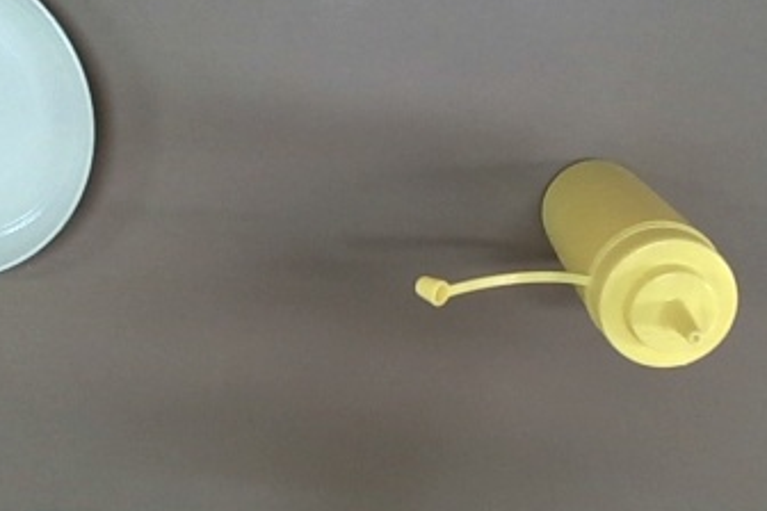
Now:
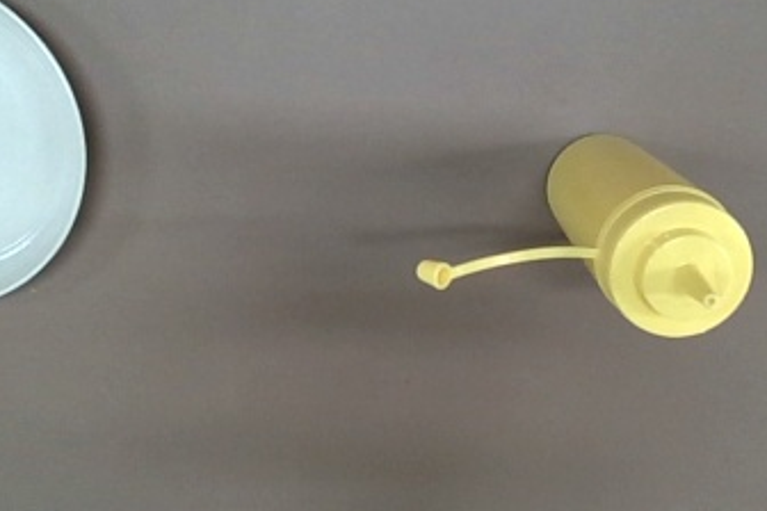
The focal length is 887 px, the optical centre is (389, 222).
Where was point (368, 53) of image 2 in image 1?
[379, 62]
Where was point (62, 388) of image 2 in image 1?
[53, 366]
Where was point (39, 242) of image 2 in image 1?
[42, 222]
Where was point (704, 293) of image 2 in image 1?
[689, 329]
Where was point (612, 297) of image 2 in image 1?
[600, 324]
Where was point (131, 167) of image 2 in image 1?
[137, 155]
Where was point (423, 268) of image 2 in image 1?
[422, 284]
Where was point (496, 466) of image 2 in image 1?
[472, 471]
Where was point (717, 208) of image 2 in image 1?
[708, 247]
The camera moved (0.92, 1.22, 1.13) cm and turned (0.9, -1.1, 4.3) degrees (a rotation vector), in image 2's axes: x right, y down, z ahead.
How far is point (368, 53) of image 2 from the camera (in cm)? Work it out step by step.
Same point in image 1: (379, 62)
Lens distortion: small
Without the rotation = (379, 62) rotated by (-0.9, 1.1, -4.3) degrees = (385, 77)
Disparity in y = 77 - 53 = 24 px
Pixels from centre = 77 - 222 = -145 px
Depth = (focal length * move down - pixels from centre * move ahead) / disparity = (887 * 1.22 - (-145) * 1.13) / 24 = (1082.14 - (-163.85)) / 24 = 1245.99 / 24 = 51.9 cm
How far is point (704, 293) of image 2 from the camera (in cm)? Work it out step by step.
Same point in image 1: (689, 329)
Lens distortion: small
Without the rotation = (689, 329) rotated by (-0.9, 1.1, -4.3) degrees = (716, 320)
Disparity in y = 320 - 293 = 27 px
Pixels from centre = 320 - 222 = 98 px
Depth = (focal length * move down - pixels from centre * move ahead) / disparity = (887 * 1.22 - 98 * 1.13) / 27 = (1082.14 - 110.74) / 27 = 971.4 / 27 = 36.0 cm
